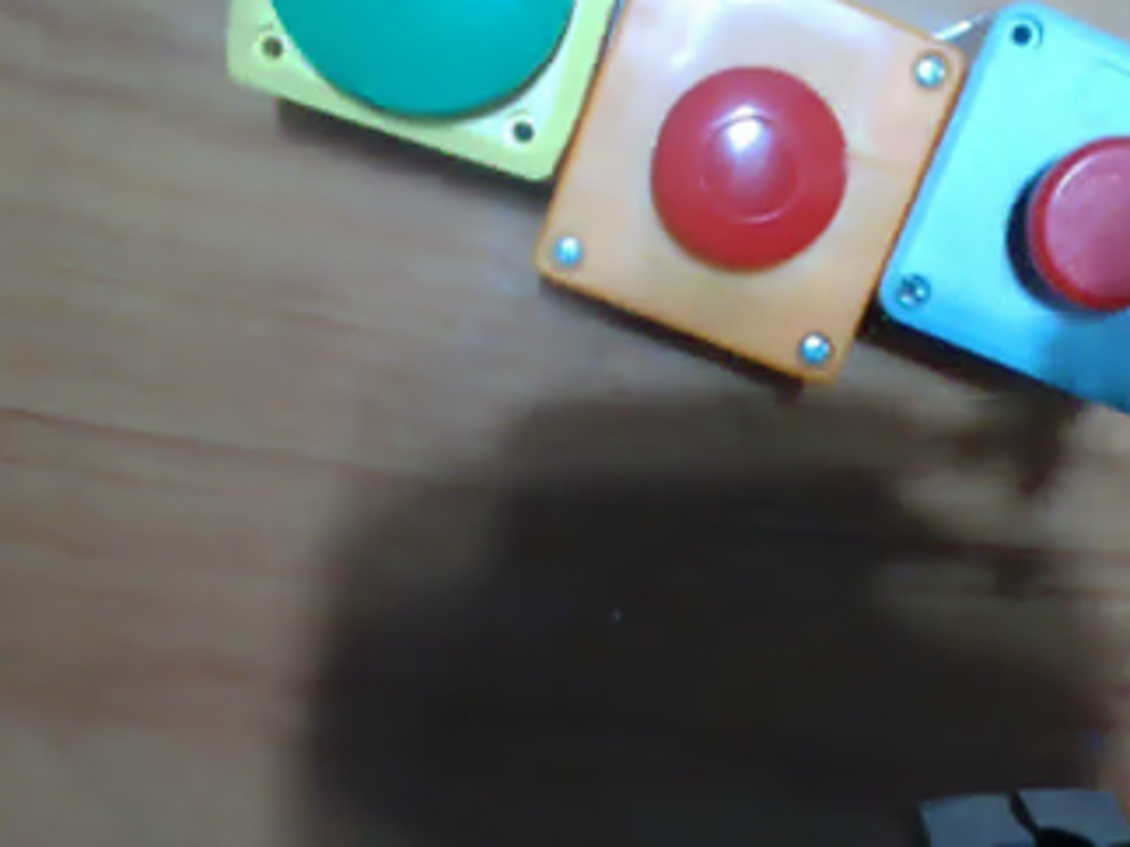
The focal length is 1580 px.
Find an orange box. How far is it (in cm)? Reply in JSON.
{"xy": [771, 103], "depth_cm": 32.9}
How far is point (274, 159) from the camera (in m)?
0.41
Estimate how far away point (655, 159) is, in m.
0.34
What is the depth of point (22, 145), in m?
0.41
